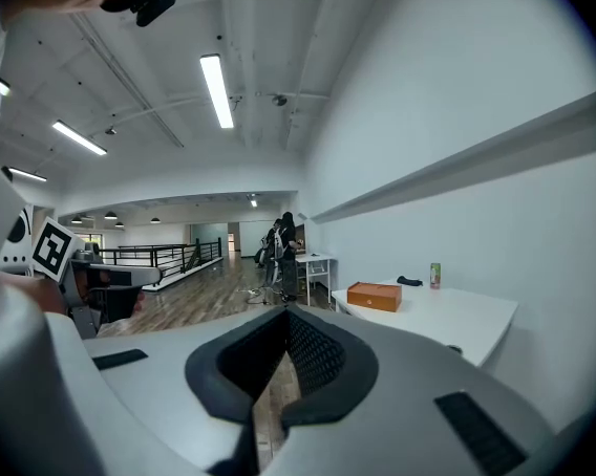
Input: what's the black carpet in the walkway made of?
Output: There's no black carpet there, the floor is brownish wood-look planks.
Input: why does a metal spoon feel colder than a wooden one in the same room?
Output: Metal conducts heat away from your hand faster than wood does, even though both are at the same temperature.
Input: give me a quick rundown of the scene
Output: It's a bright indoor space with white walls, a white ceiling with strip lights, and a wood-look floor. A white table on the right holds an orange-brown box, a can and a small dark item. Farther back there are dark figures near another white table, and a black railing runs along the left.
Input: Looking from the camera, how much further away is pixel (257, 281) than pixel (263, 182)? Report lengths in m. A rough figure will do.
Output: 0.6 m
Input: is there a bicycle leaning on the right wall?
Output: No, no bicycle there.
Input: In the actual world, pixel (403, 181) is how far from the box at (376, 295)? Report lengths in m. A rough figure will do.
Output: 0.9 m
